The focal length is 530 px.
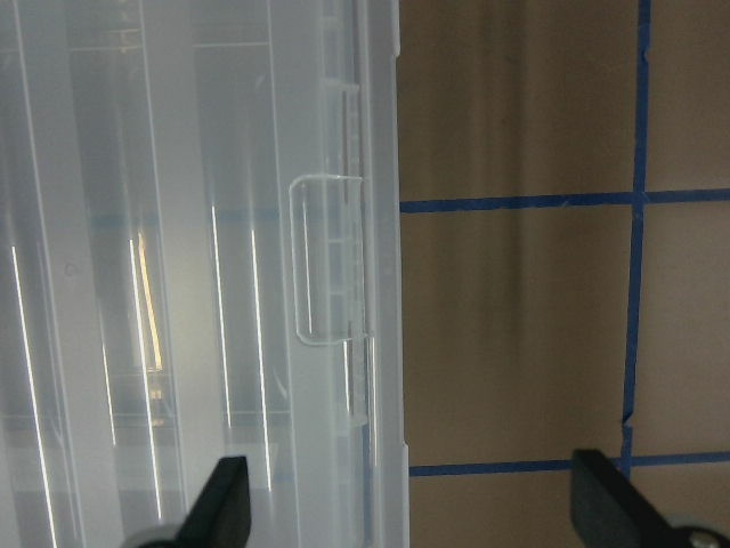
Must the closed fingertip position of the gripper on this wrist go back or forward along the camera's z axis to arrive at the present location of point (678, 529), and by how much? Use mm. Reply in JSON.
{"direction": "back", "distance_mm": 54}

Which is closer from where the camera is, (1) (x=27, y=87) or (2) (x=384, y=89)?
(2) (x=384, y=89)

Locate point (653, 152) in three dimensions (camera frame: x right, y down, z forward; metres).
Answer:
(0.238, -0.101, 0.441)

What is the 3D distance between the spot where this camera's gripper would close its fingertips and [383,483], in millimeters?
155

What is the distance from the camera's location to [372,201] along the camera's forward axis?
27.8 centimetres

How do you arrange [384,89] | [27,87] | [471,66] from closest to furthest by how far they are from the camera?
[384,89] < [27,87] < [471,66]

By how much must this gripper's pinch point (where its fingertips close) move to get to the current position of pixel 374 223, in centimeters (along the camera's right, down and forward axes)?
(-0.8, -8.4, 11.9)

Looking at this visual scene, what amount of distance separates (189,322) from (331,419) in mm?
125

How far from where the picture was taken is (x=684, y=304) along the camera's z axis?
1.518 feet

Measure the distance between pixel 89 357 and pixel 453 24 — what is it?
14.80 inches

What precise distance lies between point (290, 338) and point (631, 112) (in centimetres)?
33.0

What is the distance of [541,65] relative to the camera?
0.429 m

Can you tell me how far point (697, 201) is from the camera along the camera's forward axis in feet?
1.469

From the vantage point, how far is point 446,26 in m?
0.423

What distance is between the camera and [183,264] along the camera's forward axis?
0.378 metres

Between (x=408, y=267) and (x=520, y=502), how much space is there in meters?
0.247

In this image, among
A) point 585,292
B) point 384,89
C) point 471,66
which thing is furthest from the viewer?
point 585,292

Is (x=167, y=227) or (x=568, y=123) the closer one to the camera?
(x=167, y=227)

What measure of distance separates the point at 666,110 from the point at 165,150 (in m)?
0.395

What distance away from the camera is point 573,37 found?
0.425 m

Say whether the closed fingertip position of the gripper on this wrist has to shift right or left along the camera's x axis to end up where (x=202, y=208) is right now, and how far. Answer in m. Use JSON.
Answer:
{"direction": "left", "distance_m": 0.128}

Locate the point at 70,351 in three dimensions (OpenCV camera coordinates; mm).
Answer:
(-214, 55, 381)

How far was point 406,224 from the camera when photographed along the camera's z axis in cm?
45.0

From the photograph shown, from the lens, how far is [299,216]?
377mm

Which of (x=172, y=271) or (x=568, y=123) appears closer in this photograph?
(x=172, y=271)

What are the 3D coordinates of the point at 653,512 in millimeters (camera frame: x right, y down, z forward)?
(61, 51, 113)

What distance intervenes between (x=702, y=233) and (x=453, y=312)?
222mm
